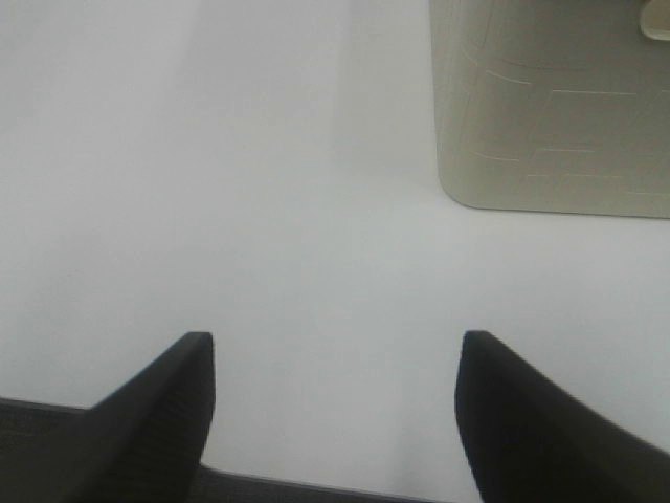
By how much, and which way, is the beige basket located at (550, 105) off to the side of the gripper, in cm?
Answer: right by 13.0
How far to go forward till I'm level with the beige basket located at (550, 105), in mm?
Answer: 212
